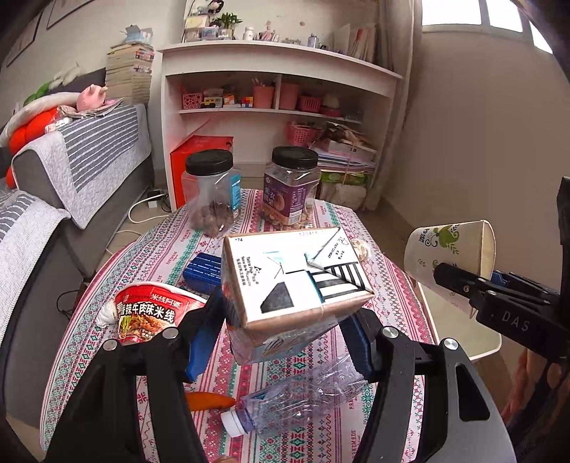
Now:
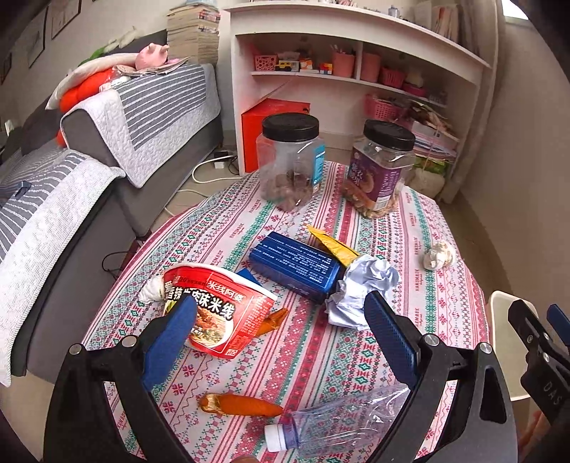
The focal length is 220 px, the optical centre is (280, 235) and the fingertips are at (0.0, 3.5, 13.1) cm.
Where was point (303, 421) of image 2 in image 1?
[256, 409]
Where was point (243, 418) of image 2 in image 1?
[202, 413]
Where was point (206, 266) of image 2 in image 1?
[148, 283]
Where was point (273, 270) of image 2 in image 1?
[204, 283]
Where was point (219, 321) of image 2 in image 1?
[163, 324]
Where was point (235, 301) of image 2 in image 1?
[174, 308]
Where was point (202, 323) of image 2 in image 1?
[150, 328]
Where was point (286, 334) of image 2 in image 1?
[224, 336]
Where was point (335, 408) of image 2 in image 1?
[281, 392]
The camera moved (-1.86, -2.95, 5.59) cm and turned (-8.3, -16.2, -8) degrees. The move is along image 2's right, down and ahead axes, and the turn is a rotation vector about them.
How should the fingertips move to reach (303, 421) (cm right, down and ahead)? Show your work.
Match in image 1: (256, 409)
Lens distortion: too large to triangulate
Depth by eye ≈ 15.2 cm
Right of the camera ≈ 2.2 cm
Down from the camera ≈ 17.8 cm
Offset = (right, down, depth) - fingertips = (2.2, 17.8, 15.2) - (0.0, 3.5, 13.1) = (2.2, 14.3, 2.1) cm
Between the fingers? no
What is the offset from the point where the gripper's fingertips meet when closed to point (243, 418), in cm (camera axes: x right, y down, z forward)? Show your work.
Match in image 1: (202, 413)
Lens distortion: too large to triangulate
Depth by eye ≈ 17.4 cm
Right of the camera ≈ -4.1 cm
Down from the camera ≈ 19.8 cm
Offset = (right, down, depth) - fingertips = (-4.1, 19.8, 17.4) - (0.0, 3.5, 13.1) = (-4.1, 16.3, 4.3) cm
Between the fingers? no
